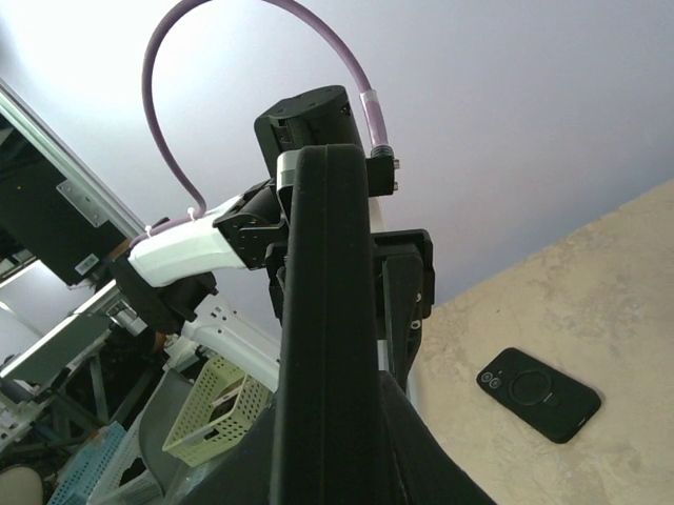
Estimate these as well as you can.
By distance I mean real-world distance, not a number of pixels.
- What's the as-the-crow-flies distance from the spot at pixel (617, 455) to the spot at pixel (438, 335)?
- 13.4 in
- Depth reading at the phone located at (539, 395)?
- 19.6 in
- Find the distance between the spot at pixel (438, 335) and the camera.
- 28.5 in
